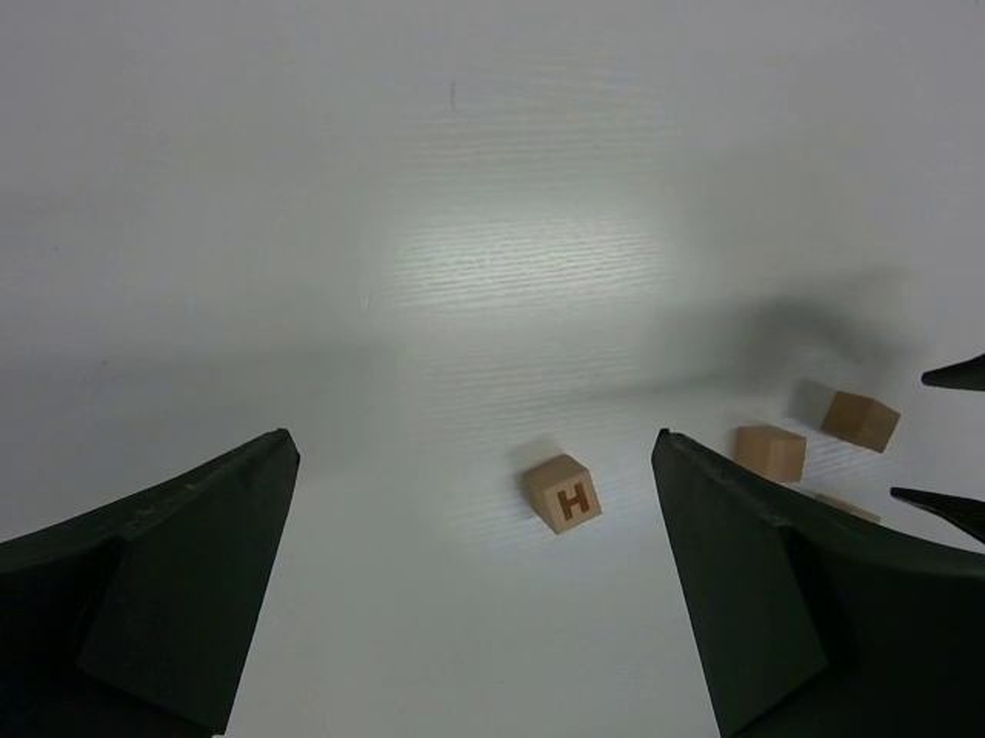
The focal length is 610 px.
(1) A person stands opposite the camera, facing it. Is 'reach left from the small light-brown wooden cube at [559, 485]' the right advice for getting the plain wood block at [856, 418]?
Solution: Yes.
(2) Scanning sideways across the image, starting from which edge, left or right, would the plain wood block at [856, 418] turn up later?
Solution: Left.
